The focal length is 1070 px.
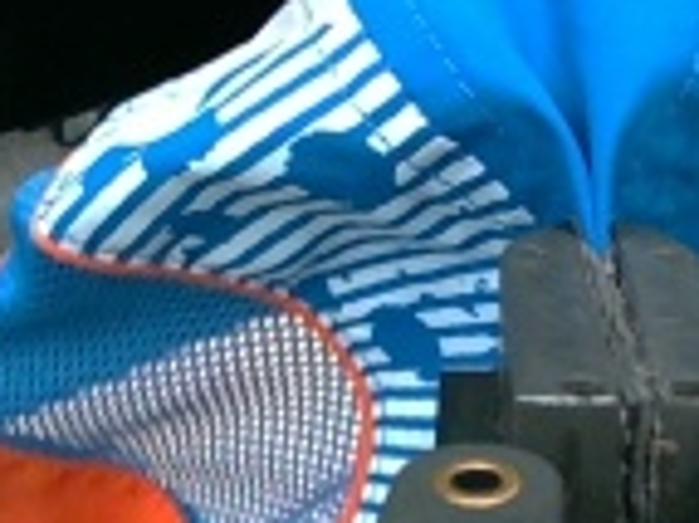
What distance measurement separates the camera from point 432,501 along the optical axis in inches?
2.69

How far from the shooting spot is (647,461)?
0.080m

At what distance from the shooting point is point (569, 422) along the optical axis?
8.0cm

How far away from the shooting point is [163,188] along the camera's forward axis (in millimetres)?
131

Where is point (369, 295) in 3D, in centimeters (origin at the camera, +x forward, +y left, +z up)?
(14.4, -0.3, -0.5)

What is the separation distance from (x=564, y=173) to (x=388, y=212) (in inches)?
0.89

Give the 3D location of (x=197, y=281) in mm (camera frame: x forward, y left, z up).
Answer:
(142, 19, -2)

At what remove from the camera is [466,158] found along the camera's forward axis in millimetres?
127

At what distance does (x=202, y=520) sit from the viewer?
0.164m

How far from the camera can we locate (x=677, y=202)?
5.44 inches

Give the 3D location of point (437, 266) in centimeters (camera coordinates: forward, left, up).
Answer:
(14.0, -1.2, -0.1)

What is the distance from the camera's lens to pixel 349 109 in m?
0.127

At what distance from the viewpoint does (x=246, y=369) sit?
15.0 cm
